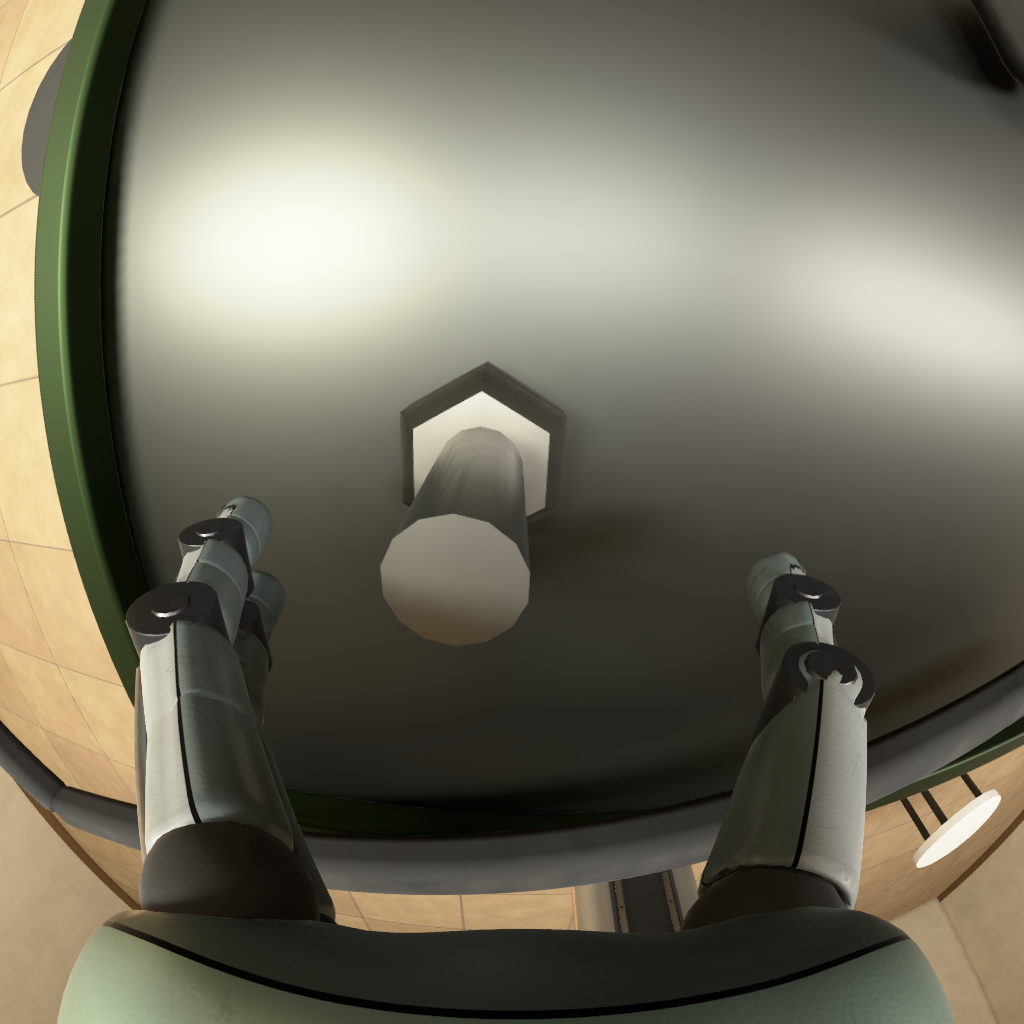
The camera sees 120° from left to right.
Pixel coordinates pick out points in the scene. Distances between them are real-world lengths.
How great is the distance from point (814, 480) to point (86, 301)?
0.369 meters

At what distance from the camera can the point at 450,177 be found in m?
0.160

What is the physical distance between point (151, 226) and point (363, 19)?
5.38 inches

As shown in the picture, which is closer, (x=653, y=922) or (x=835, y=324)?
(x=835, y=324)

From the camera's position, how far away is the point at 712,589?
227 millimetres

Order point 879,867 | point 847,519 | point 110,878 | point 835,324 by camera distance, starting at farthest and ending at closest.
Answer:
point 110,878, point 879,867, point 847,519, point 835,324

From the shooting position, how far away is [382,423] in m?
0.198

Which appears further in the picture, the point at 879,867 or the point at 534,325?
the point at 879,867

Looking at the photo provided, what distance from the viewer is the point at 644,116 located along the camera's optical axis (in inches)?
5.85

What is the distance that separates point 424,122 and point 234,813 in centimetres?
21.9

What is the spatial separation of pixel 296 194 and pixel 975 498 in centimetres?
40.4

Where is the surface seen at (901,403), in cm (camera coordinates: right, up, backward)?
(20.0, 5.6, -19.0)

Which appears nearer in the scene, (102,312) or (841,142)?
(841,142)

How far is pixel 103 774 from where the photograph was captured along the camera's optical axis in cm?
169.9

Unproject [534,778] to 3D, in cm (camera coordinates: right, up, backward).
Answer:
(1.4, -17.0, -27.9)

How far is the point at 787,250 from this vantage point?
167mm

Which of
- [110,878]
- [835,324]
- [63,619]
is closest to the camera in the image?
[835,324]

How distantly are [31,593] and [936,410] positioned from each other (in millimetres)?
2461

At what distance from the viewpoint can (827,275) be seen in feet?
0.558

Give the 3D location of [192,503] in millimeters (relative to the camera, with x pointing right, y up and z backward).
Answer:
(-162, 4, -211)

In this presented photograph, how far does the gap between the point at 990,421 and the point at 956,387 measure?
46 mm

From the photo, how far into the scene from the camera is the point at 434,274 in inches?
6.91

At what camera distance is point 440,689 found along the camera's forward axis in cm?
25.0
